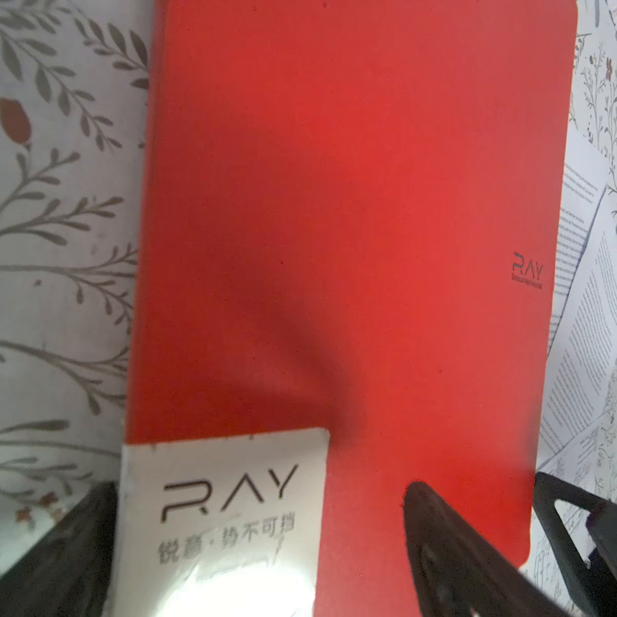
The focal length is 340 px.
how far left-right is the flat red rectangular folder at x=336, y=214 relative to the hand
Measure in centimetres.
Right 2.2 cm

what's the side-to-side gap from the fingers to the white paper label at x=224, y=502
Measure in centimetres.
Left 1.0 cm

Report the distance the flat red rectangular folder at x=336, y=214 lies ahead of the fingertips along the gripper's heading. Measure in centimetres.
Approx. 4.3 cm

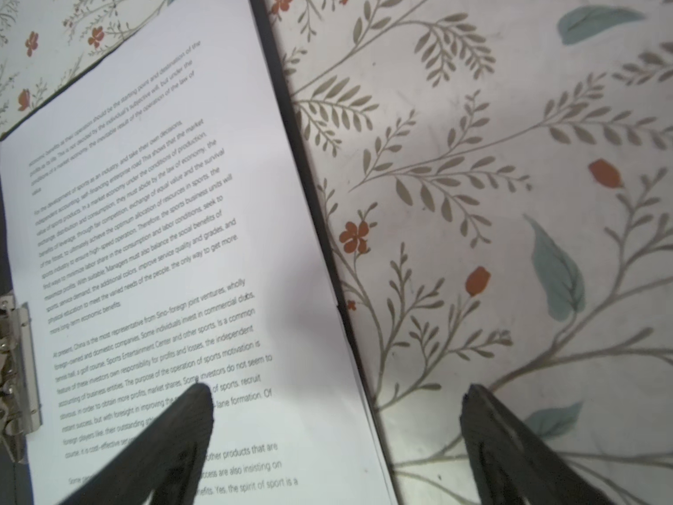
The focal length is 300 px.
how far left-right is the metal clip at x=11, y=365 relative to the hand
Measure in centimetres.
Left 20.1 cm

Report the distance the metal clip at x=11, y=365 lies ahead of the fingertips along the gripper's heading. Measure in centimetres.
Approx. 7.0 cm

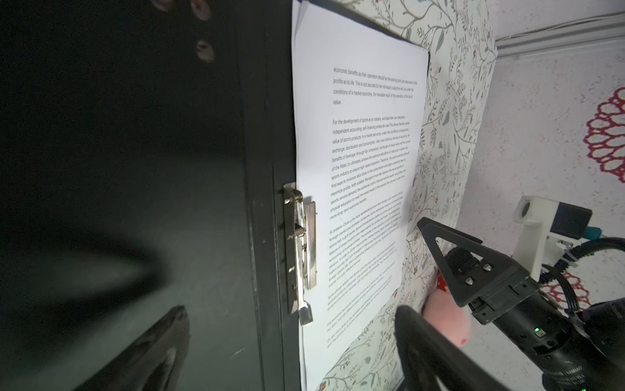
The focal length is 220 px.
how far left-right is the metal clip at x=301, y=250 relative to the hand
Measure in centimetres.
Right 0.7 cm

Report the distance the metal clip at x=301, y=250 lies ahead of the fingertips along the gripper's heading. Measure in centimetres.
Approx. 6.7 cm

